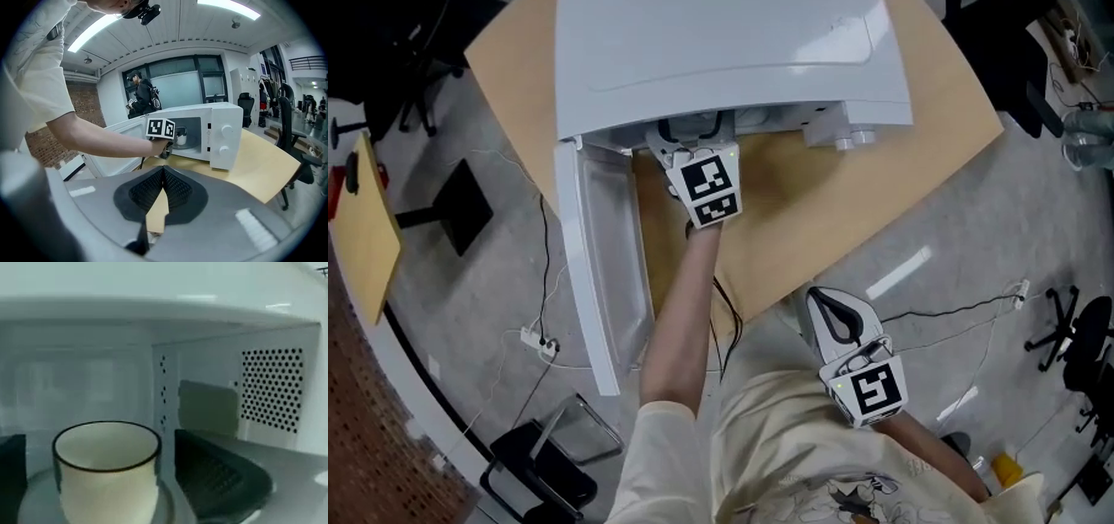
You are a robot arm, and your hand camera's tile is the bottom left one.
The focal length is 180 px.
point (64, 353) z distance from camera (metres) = 0.252
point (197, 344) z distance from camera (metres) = 0.242
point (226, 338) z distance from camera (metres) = 0.197
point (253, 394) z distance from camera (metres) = 0.180
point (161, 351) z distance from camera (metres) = 0.321
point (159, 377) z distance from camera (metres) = 0.333
